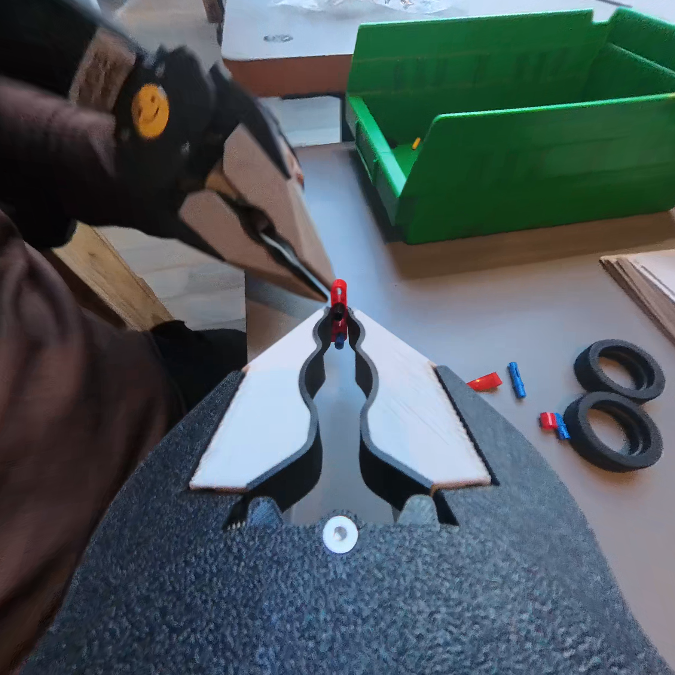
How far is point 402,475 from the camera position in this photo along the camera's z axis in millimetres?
65

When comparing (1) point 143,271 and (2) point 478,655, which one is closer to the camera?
(2) point 478,655

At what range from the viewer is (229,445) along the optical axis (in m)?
0.071

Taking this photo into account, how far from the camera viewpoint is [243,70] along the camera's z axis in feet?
1.063

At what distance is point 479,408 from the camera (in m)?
0.082

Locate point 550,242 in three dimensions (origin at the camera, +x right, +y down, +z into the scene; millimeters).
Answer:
(190, -84, 266)

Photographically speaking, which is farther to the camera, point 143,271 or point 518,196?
point 143,271

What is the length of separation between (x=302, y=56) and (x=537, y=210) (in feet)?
0.938

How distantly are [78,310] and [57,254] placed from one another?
0.437 metres

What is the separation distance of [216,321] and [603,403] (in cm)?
108.3

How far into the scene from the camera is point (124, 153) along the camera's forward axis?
0.180 meters

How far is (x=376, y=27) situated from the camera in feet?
0.956

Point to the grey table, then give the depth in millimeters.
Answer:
(431, 312), 226 millimeters

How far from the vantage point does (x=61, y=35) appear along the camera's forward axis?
0.416ft

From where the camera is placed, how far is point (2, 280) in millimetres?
191

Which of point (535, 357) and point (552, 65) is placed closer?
point (535, 357)

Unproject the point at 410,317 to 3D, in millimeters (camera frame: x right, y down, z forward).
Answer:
(55, -15, 224)

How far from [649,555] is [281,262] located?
23.6cm
